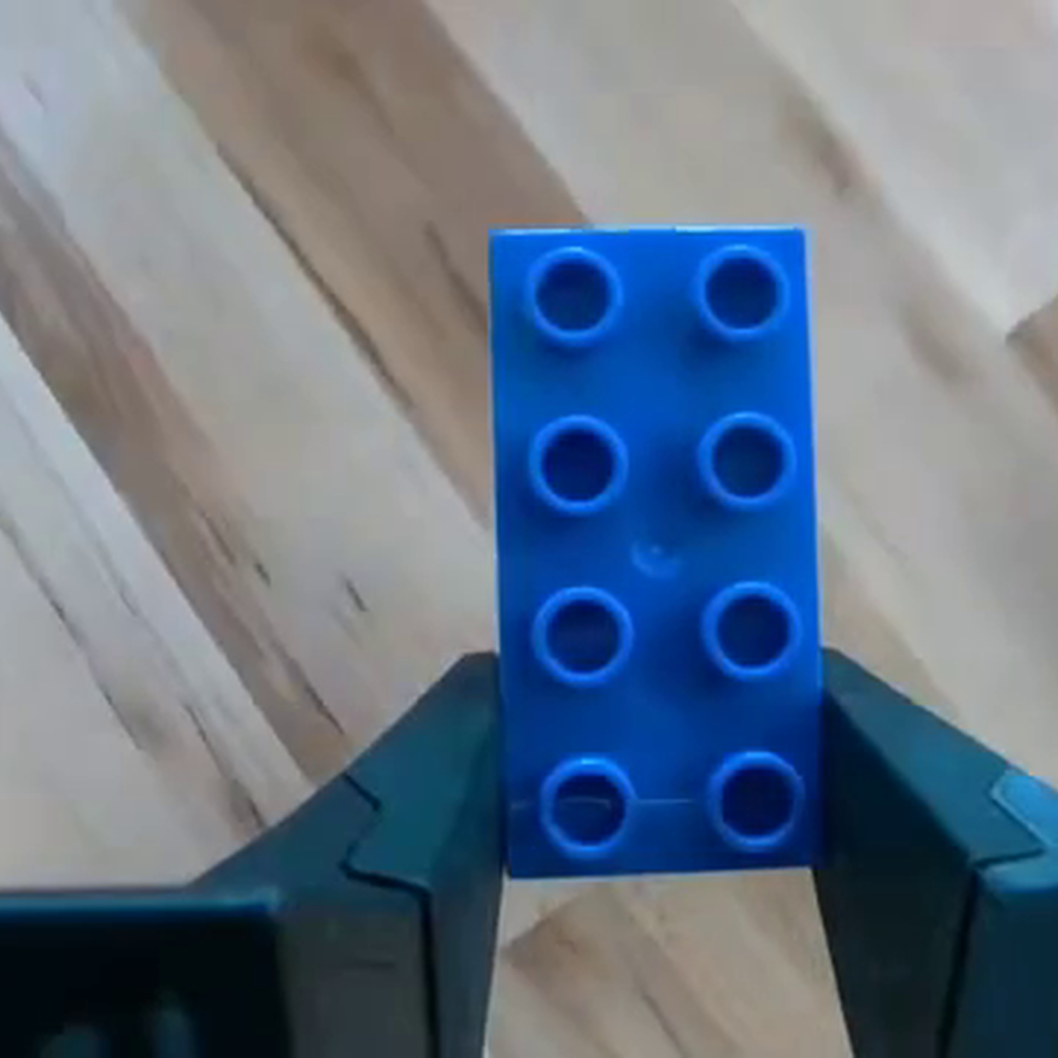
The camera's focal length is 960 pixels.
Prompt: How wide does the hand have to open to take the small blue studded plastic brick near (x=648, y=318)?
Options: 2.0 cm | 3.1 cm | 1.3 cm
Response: 3.1 cm

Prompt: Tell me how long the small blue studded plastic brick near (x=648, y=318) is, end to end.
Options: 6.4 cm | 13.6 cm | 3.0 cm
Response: 6.4 cm

